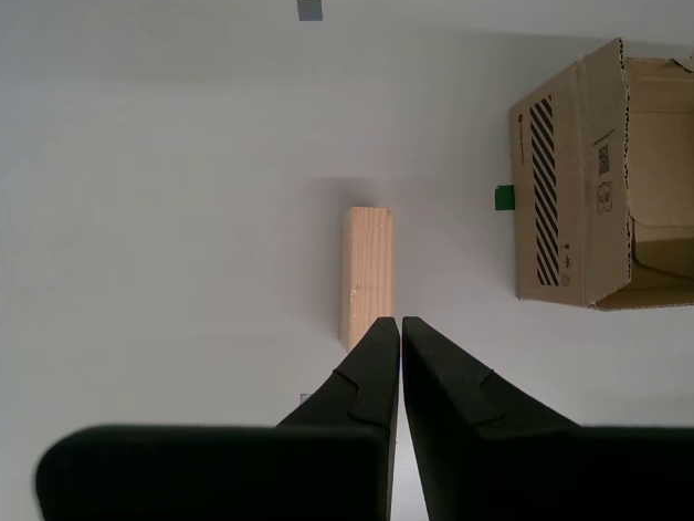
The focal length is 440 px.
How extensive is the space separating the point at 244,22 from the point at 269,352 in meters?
0.311

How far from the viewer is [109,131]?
395mm

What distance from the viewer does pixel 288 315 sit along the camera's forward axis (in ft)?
1.354

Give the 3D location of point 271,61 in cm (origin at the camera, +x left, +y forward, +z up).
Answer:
(7.2, 41.3, 18.8)

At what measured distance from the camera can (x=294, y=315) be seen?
41.3 cm

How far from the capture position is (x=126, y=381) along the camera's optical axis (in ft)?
1.296

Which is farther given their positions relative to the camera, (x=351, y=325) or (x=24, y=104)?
(x=24, y=104)

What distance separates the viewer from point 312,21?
0.417 meters

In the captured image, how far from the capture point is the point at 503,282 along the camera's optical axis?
43.7 centimetres

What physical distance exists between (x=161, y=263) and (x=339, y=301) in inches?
6.59

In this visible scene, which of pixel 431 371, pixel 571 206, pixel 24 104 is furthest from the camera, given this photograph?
pixel 24 104

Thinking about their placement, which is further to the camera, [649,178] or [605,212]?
[649,178]

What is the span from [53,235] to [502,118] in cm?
43.9

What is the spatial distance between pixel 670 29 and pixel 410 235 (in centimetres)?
36.3

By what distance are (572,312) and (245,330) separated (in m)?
0.332

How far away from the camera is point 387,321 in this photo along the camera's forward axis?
0.102 m

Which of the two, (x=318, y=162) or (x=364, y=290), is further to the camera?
(x=318, y=162)

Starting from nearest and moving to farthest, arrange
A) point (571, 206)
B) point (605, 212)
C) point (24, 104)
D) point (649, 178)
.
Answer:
1. point (605, 212)
2. point (571, 206)
3. point (24, 104)
4. point (649, 178)

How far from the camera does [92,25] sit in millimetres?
394

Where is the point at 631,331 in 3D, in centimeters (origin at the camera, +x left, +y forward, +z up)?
(-30.4, 45.4, -7.6)

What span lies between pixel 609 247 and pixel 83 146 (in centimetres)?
43.9

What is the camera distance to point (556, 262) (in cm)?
37.0

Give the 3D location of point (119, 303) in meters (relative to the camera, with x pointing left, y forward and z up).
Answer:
(0.206, 0.396, -0.039)
